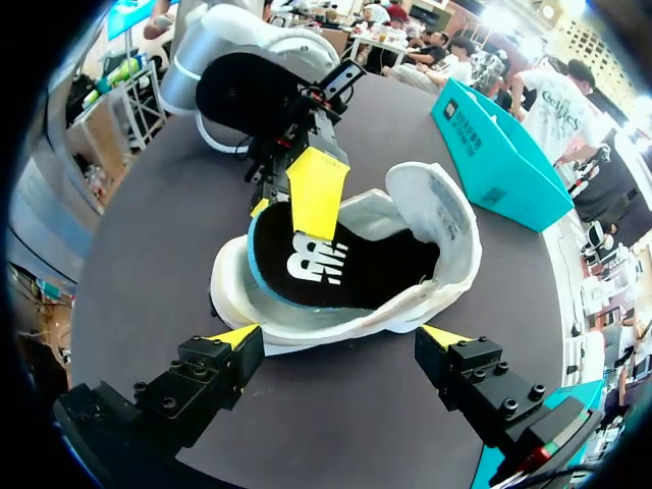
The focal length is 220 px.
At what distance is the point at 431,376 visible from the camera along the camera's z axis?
0.084m

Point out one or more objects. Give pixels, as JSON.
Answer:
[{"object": "insole", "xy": [326, 260]}]

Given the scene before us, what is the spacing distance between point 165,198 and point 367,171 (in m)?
0.308

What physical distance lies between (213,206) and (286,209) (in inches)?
7.25

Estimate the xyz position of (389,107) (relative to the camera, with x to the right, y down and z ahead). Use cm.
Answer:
(12.4, -36.3, 44.7)

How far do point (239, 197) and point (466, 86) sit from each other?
643 mm

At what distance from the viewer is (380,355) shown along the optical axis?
0.203m

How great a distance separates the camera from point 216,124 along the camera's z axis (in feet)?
0.999

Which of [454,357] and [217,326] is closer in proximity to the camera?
[454,357]

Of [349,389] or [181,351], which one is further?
[349,389]

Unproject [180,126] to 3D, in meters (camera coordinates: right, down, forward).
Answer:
(-0.327, -0.253, 0.291)

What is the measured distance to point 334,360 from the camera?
19.3cm

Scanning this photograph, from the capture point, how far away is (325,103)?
0.390ft

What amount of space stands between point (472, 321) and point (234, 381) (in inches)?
11.15

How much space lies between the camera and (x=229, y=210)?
238mm

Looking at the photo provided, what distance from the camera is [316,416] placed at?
16.3 centimetres

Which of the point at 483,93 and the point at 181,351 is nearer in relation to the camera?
the point at 181,351

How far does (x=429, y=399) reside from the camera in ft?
0.614
